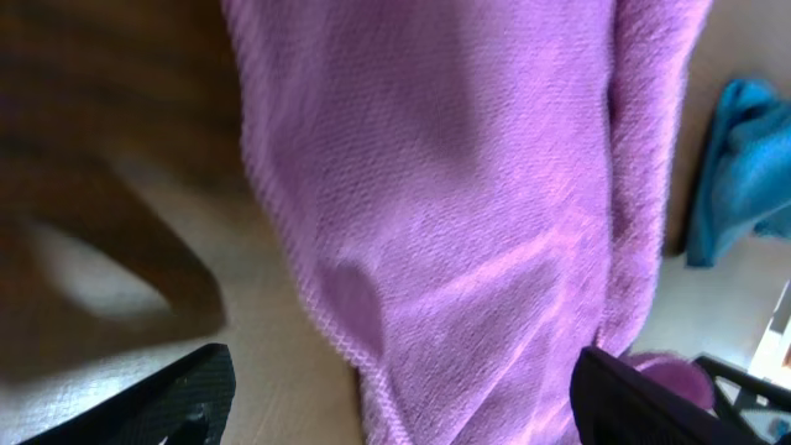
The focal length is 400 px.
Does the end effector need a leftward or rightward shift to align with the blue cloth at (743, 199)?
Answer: Right.
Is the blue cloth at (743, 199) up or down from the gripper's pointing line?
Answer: Down.
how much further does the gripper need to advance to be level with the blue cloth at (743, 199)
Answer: 6.3 in.
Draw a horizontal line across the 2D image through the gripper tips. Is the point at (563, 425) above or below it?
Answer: Below.
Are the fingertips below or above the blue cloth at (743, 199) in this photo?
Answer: Below.
